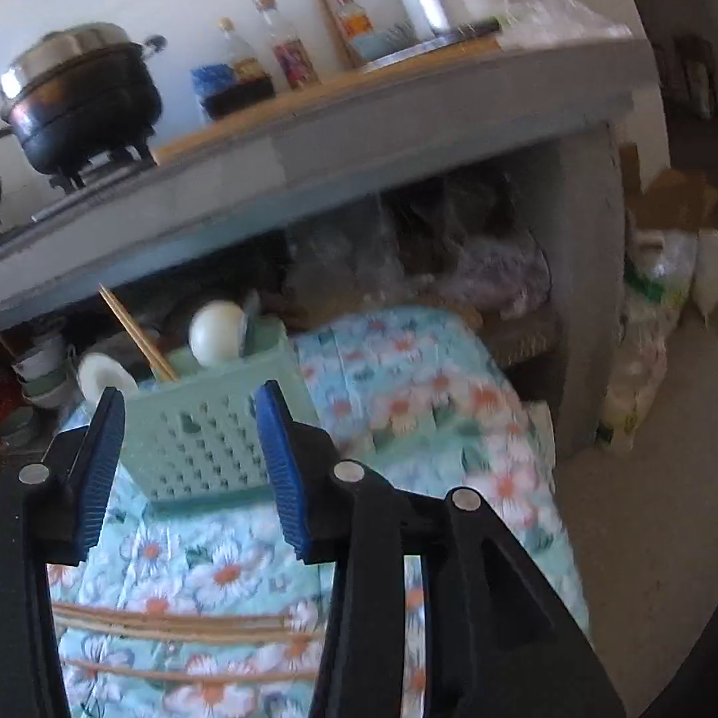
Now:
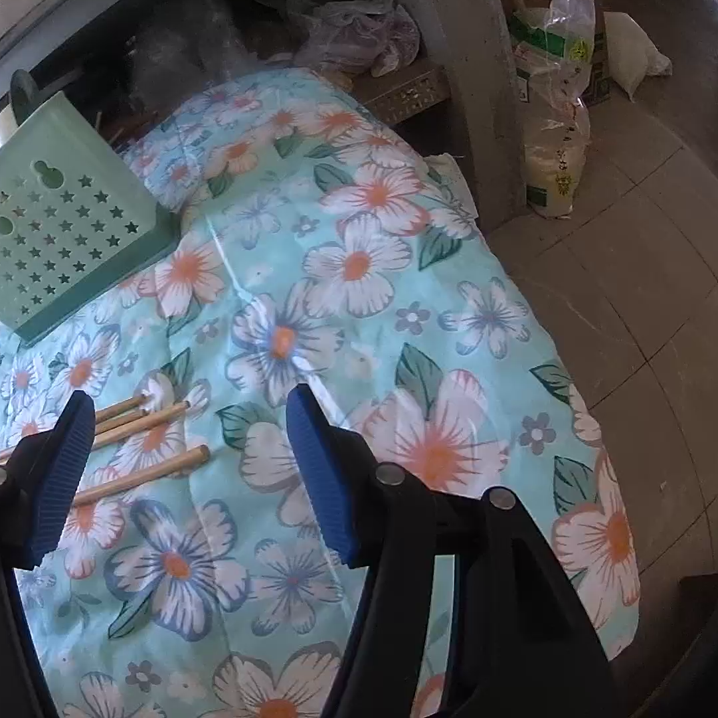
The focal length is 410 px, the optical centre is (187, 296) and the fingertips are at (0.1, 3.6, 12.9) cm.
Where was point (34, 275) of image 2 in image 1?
[198, 473]
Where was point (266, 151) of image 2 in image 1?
[424, 416]
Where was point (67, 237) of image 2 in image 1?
[246, 455]
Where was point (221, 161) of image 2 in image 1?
[385, 414]
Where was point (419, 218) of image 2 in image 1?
[530, 515]
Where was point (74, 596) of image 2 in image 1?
out of view
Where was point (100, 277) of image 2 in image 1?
[258, 492]
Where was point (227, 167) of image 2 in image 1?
[391, 423]
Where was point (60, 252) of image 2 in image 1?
[233, 464]
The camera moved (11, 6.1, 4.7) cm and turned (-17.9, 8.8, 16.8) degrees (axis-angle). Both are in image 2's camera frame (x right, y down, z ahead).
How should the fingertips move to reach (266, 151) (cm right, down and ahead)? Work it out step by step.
Match in image 1: (424, 416)
Lens distortion: too large to triangulate
Estimated depth ≈ 31.5 cm
Right of the camera ≈ 6.4 cm
Down from the camera ≈ -11.9 cm
Offset = (right, down, depth) - fingertips = (6.4, -11.9, 31.5) - (0.1, 3.6, 12.9) = (6.3, -15.5, 18.6) cm
Between the fingers? no
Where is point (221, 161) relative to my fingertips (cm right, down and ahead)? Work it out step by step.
Match in image 1: (385, 414)
Lens distortion: too large to triangulate
Estimated depth ≈ 33.3 cm
Right of the camera ≈ 2.9 cm
Down from the camera ≈ -11.5 cm
Offset = (right, down, depth) - fingertips = (2.9, -11.5, 33.3) - (0.1, 3.6, 12.9) = (2.8, -15.1, 20.4) cm
Between the fingers? no
